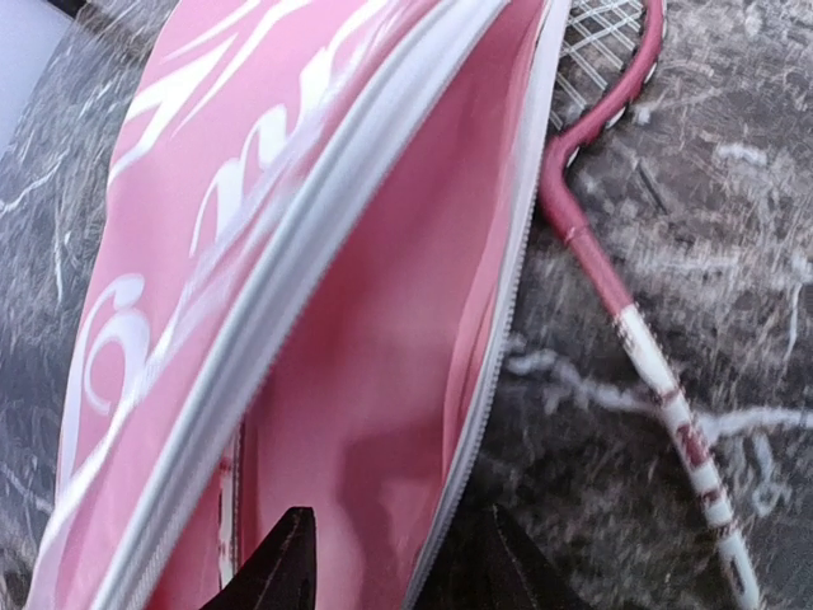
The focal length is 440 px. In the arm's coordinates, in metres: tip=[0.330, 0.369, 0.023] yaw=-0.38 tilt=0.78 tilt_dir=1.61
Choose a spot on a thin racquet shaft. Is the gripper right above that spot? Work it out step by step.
Thin racquet shaft: pixel (560, 206)
Going straight down, the gripper lands at: (410, 518)
Error right in the image: about 0.042 m
Error up in the image: about 0.075 m
Image right, in the arm's axes = (cos(yaw), sin(yaw)) = (cos(-0.38), sin(-0.38)) = (0.929, -0.371)
Image up, in the arm's axes = (-sin(yaw), cos(yaw)) = (0.371, 0.929)
Move = error right * image right + error up * image up = 0.042 * (0.929, -0.371) + 0.075 * (0.371, 0.929) = (0.067, 0.054) m
Goal = tip + move = (0.330, 0.369) + (0.067, 0.054) = (0.397, 0.423) m
Distance to move = sqrt(0.067^2 + 0.054^2) = 0.086 m
Lined up (within 0.02 m)? 0.086 >= 0.02, so no
